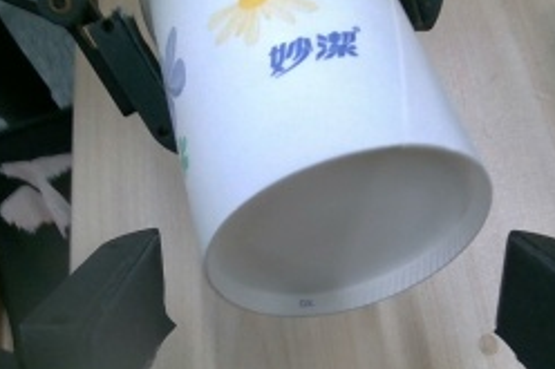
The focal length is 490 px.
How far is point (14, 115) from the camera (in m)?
0.473
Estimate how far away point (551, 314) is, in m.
0.080
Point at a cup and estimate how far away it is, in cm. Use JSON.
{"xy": [336, 177], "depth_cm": 7.4}
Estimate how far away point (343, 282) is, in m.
0.105
